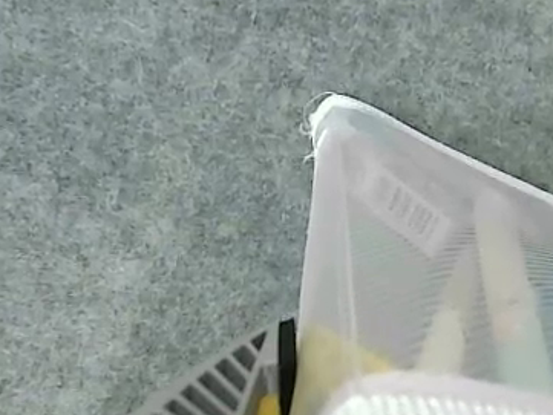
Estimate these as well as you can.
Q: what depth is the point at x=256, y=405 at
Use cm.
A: 10.8 cm
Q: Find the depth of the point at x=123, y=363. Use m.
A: 0.268 m
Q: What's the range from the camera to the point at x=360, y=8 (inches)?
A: 10.7 in
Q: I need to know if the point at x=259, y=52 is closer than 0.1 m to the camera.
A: No
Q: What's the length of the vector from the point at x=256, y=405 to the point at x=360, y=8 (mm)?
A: 199 mm
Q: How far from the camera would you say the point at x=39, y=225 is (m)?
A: 0.268 m
